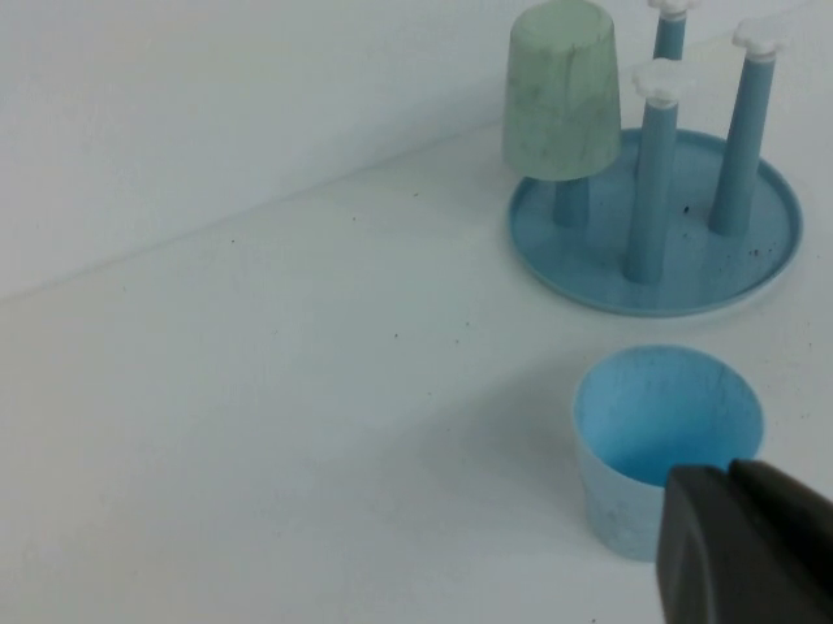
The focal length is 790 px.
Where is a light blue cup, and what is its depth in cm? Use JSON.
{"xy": [657, 408], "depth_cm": 39.0}
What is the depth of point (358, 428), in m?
0.48
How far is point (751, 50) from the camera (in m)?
0.43
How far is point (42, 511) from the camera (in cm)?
47.1
